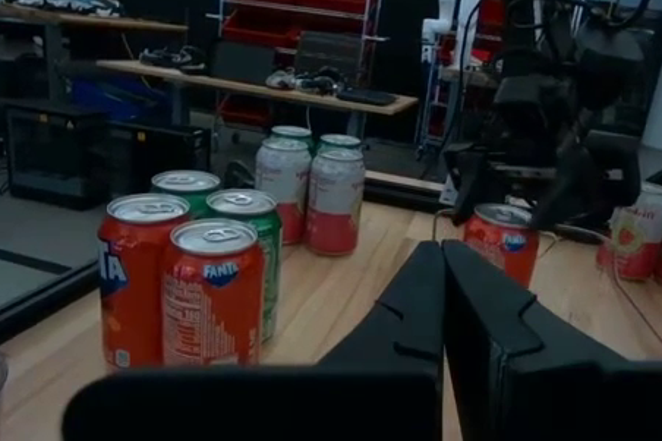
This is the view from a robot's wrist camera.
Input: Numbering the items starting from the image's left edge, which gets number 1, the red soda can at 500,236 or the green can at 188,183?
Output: the green can
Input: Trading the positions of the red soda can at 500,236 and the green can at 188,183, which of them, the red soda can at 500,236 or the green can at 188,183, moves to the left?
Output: the red soda can
